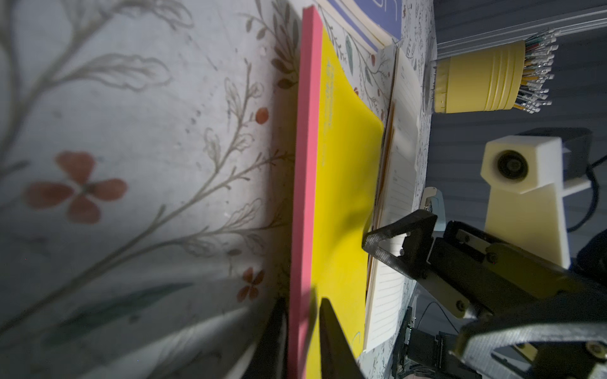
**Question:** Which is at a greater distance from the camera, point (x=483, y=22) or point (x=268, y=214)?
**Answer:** point (x=483, y=22)

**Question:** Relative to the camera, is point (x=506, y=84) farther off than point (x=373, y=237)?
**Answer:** yes

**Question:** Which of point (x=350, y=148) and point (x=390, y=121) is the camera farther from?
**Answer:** point (x=390, y=121)

